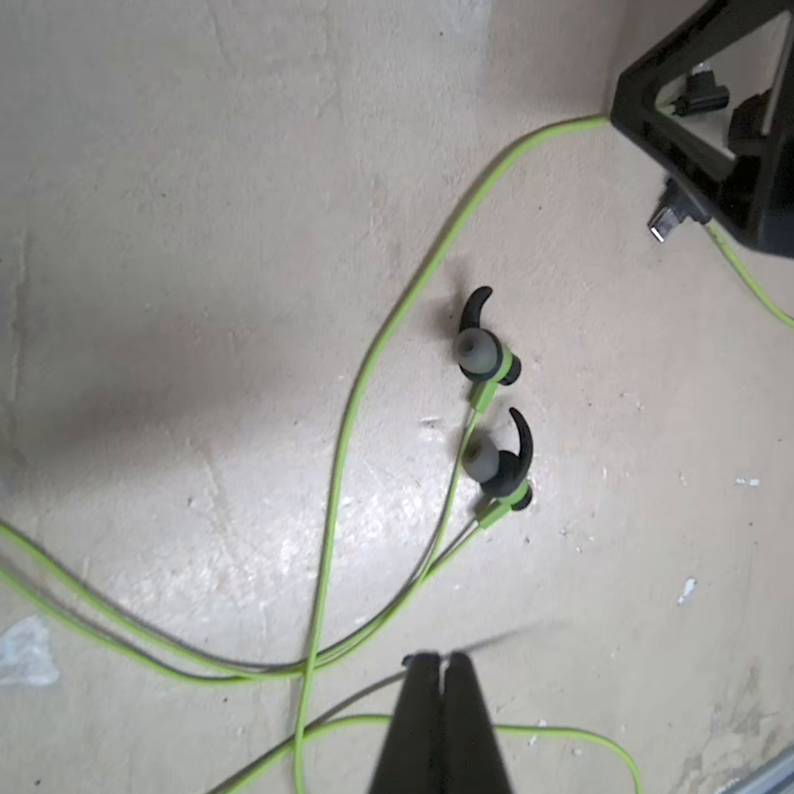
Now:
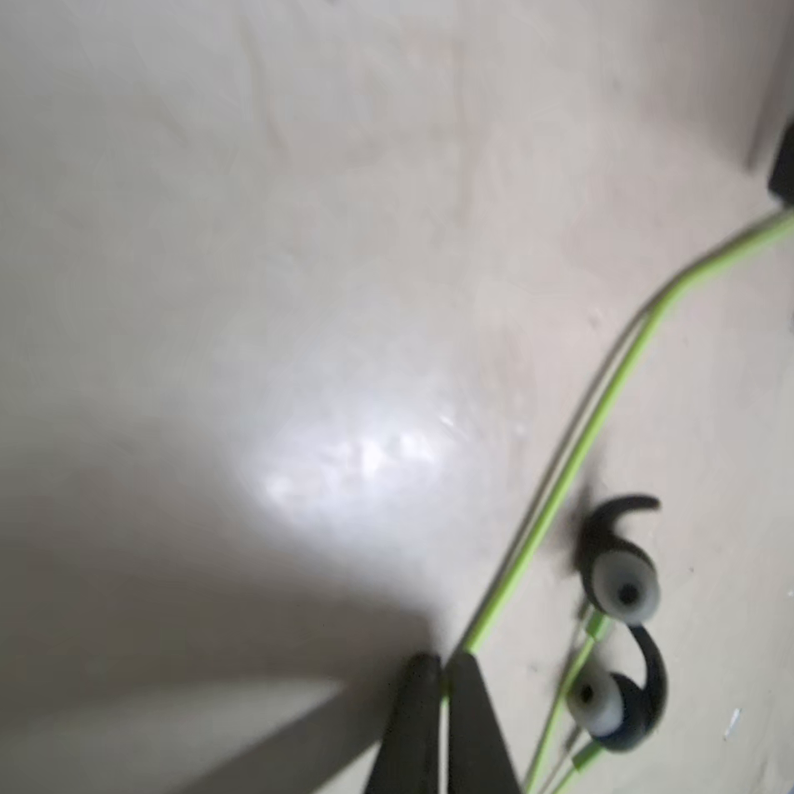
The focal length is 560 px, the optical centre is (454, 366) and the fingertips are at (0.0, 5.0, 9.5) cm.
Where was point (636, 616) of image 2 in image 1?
[480, 366]
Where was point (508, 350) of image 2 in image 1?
[379, 188]
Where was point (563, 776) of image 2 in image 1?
[469, 535]
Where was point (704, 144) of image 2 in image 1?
[528, 70]
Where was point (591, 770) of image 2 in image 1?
[493, 528]
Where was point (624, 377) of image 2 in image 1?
[469, 210]
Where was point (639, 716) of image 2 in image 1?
[509, 467]
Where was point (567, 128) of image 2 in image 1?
[408, 57]
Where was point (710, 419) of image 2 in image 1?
[579, 273]
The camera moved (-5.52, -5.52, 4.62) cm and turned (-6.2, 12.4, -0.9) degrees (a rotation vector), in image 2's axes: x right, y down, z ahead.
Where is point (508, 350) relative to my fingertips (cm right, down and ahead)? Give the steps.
Same point in image 1: (379, 188)
Lens distortion: small
Corrected for the turn = (379, 188) rotated by (6.2, -12.4, 0.9) degrees = (247, 104)
Shift in x = 247 − 508 = -261 px
Pixels from centre = 247 − 454 = -207 px
Depth = (focal length × move right − pixels from centre × move ahead) / shift = (560 × (-5.52) − (-207) × 4.62) / (-261) = (-3091.2 − (-956.34)) / (-261) = -2134.86 / (-261) = 8.2 cm
Right of the camera = (x − centre x) × depth / focal length = (508 − 454) × 8.2 / 560 = 0.8 cm
Down from the camera = (y − centre y) × depth / focal length = (350 − 366) × 8.2 / 560 = -0.2 cm
From the fingertips = (right, down, depth) − fingertips = (0.8, -0.2, 8.2) − (0.0, 5.0, 9.5) = (0.8, -5.2, -1.3) cm
Between the fingers? no
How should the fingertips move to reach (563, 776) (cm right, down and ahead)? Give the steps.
Same point in image 1: (469, 535)
Lens distortion: small
Corrected for the turn = (469, 535) rotated by (6.2, -12.4, 0.9) degrees = (345, 472)
Shift in y = 472 − 776 = -304 px
Pixels from centre = 472 − 366 = 106 px
Depth = (focal length × move down − pixels from centre × move ahead) / shift = (560 × (-5.52) − 106 × 4.62) / (-304) = (-3091.2 − 489.72) / (-304) = -3580.92 / (-304) = 11.8 cm
Right of the camera ≈ 2.3 cm
Down from the camera ≈ 8.1 cm
From the fingertips = (right, down, depth) − fingertips = (2.3, 8.1, 11.8) − (0.0, 5.0, 9.5) = (2.3, 3.1, 2.3) cm
Between the fingers? no
